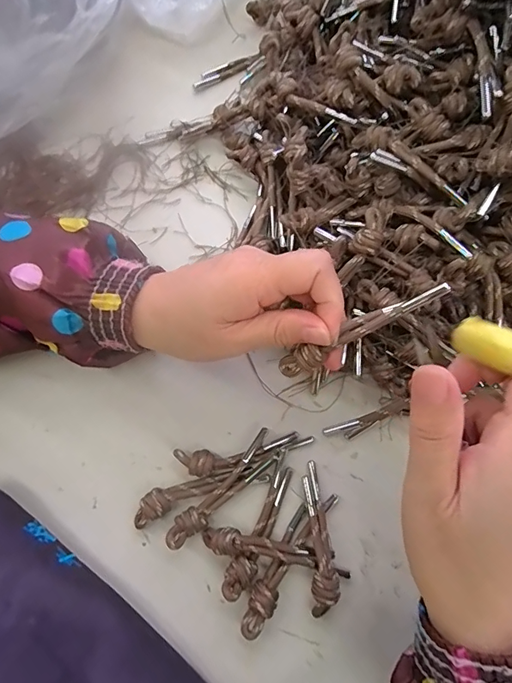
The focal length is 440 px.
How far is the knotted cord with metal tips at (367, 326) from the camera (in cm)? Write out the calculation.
Opposite edges: (283, 374), (442, 283)
Actual size ≈ 9.5 cm
Size in the image = √((442 - 283)² + (374 - 283)²) = 183 px
Distance = focal length · actual size / size in the image = 440 · 9.5 / 183 = 22.8 cm
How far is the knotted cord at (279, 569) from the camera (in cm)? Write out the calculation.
Opposite edges: (333, 494), (246, 640)
Actual size ≈ 10.1 cm
Size in the image = √((333 - 246)² + (640 - 494)²) = 170 px
Distance = focal length · actual size / size in the image = 440 · 10.1 / 170 = 26.1 cm
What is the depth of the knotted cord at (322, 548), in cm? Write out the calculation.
Opposite edges: (312, 461), (324, 613)
Actual size ≈ 9.3 cm
Size in the image = √((324 - 312)² + (613 - 461)²) = 152 px
Distance = focal length · actual size / size in the image = 440 · 9.3 / 152 = 26.9 cm
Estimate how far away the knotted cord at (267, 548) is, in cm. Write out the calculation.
Opposite edges: (205, 544), (349, 571)
Actual size ≈ 8.8 cm
Size in the image = √((349 - 205)² + (571 - 544)²) = 147 px
Distance = focal length · actual size / size in the image = 440 · 8.8 / 147 = 26.3 cm
